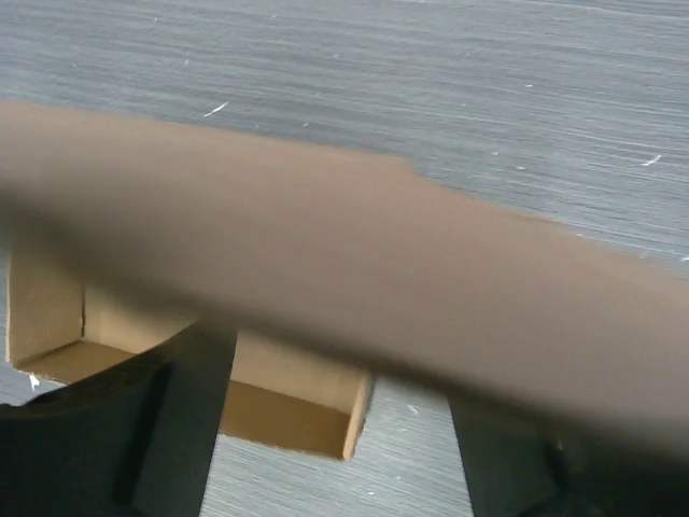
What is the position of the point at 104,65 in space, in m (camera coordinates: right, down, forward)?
(-0.219, -0.186, 0.392)

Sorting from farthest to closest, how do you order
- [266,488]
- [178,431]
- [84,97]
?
1. [84,97]
2. [266,488]
3. [178,431]

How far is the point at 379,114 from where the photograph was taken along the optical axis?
0.34 metres

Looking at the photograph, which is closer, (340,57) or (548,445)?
(548,445)

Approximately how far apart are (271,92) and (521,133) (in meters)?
0.20

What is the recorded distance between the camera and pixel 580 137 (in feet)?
1.02

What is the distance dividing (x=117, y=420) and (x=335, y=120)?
0.31 meters

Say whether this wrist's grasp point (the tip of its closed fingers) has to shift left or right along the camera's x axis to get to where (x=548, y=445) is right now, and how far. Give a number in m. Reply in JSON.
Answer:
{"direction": "right", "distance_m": 0.038}

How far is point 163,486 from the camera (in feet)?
0.29

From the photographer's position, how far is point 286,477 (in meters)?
0.33

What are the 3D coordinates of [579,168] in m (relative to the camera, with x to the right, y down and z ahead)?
(0.177, -0.070, 0.308)

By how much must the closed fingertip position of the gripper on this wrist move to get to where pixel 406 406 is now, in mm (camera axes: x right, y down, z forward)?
(53, 89, 167)

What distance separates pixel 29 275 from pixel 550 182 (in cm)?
39.2

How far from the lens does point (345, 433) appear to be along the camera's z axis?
293mm

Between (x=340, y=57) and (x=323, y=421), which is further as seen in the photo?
(x=340, y=57)

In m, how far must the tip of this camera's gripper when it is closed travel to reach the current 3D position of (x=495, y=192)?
0.22

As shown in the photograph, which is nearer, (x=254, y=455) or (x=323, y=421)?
(x=323, y=421)

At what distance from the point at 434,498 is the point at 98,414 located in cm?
30.2

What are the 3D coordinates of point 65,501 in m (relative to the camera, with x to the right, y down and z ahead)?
(-0.041, 0.036, 0.063)

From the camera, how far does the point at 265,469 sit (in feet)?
1.09

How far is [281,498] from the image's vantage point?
32.7 centimetres

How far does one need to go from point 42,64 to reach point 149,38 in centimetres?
11.5

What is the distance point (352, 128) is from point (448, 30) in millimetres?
108

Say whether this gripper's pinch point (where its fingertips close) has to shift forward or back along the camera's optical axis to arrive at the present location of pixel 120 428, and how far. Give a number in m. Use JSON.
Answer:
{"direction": "back", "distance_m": 0.076}

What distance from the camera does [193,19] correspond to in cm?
37.8

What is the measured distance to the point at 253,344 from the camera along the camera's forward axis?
1.101 feet

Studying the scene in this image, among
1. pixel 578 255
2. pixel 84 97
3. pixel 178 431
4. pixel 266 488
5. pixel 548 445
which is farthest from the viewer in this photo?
pixel 84 97
